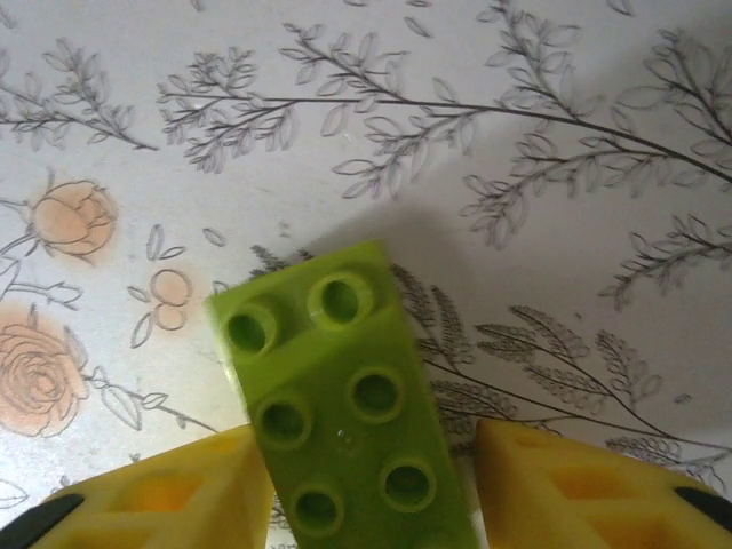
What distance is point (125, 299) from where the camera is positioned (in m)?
0.10

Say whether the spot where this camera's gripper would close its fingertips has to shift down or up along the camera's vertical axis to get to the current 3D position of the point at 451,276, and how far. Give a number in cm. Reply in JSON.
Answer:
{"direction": "up", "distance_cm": 3.5}

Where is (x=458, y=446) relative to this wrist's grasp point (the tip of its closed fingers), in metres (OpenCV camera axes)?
(0.018, 0.001, 0.001)

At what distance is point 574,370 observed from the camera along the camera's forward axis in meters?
0.09

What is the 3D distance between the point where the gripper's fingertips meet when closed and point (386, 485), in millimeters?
17

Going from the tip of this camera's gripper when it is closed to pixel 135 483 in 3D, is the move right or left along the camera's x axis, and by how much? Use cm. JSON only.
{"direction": "left", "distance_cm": 3.7}

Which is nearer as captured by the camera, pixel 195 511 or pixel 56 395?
pixel 195 511

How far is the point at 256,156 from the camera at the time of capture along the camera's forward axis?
0.300 ft

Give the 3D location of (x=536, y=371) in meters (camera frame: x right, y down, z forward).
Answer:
(0.034, 0.020, 0.091)

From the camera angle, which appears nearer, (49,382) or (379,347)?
(379,347)

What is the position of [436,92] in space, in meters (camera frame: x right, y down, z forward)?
(0.013, -0.036, 0.087)

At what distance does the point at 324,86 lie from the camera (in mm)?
89

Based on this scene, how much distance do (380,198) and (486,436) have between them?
2.00 inches

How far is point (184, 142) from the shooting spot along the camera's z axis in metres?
0.09

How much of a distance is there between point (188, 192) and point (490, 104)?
64 millimetres

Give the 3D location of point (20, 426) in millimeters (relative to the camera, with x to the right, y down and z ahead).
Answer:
(-81, 35, 103)

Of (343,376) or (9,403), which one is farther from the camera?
(9,403)

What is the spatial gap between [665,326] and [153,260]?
4.19 inches

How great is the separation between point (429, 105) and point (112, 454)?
0.10 meters

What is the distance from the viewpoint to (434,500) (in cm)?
7.8

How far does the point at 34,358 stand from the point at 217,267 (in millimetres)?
49

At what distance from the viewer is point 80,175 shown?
0.10 meters

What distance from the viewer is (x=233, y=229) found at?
0.307 feet

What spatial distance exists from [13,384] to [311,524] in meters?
0.08

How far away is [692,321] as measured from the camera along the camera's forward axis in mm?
88
